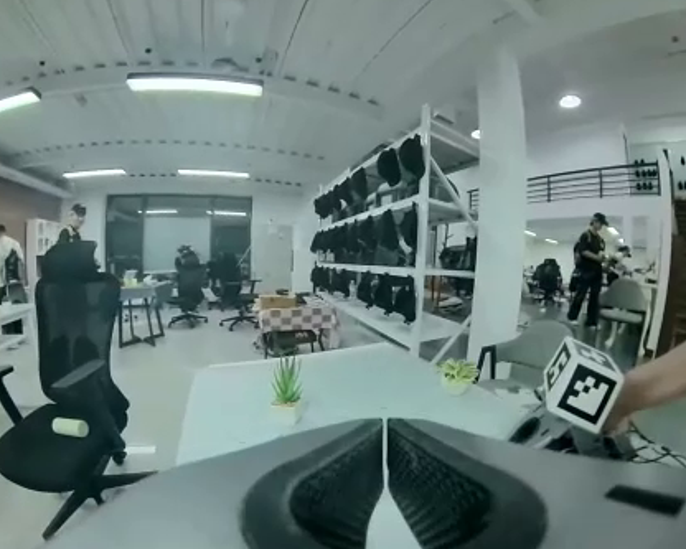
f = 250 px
I wonder if pixel (337, 129) is further away from the camera than pixel (312, 91). Reply YES or NO. YES
camera to pixel (267, 353) distance pls
Use metres. 2.68 meters
From this vantage point, how far off is pixel (576, 391)? Use metres. 0.17 meters
What's the camera depth reading for pixel (190, 384)? Use metres. 2.02 meters
